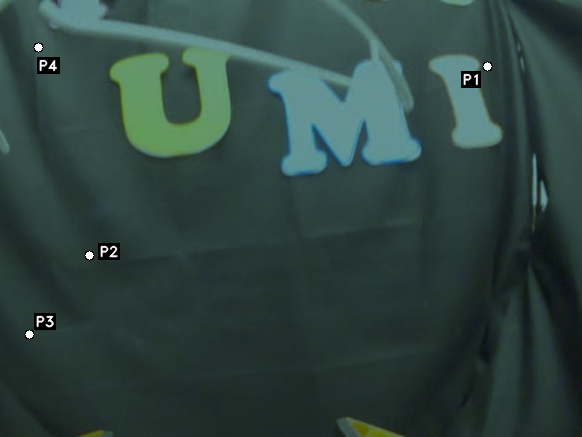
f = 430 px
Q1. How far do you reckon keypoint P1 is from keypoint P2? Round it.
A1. Roughly 99 centimeters in a straight line.

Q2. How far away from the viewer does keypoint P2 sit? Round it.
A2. It's 75 centimeters away.

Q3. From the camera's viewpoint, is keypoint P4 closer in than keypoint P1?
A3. Yep

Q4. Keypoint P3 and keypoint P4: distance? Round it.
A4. Roughly 70 centimeters.

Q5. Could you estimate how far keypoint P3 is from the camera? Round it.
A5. The depth is 73 centimeters.

